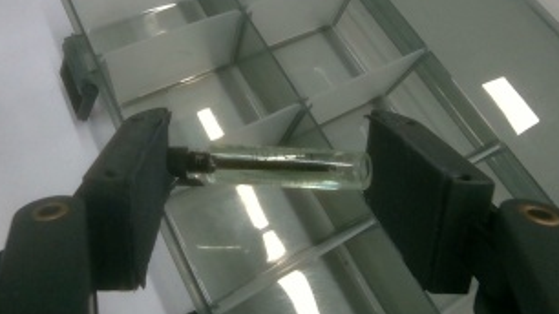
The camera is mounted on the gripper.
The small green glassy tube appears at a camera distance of 3 inches.
